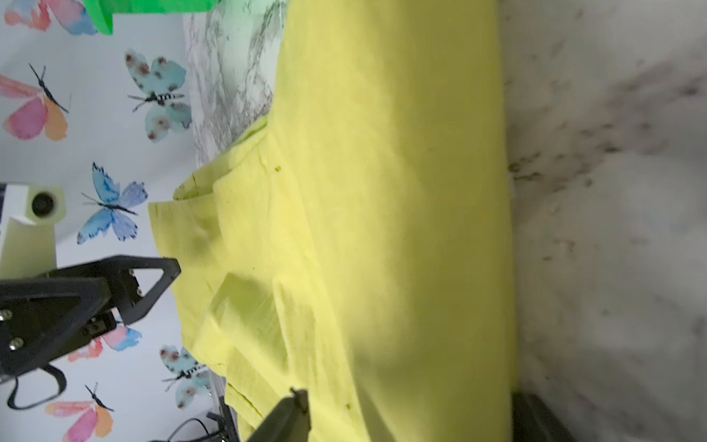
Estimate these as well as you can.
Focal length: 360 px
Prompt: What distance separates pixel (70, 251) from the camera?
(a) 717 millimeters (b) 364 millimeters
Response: (a) 717 millimeters

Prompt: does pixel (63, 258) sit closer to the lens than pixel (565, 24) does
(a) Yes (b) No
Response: (b) No

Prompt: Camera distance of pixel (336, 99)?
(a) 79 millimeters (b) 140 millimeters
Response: (a) 79 millimeters

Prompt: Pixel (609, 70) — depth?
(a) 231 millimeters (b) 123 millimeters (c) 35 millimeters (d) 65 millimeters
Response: (d) 65 millimeters

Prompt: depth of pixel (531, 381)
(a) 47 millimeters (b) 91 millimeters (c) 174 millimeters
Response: (b) 91 millimeters

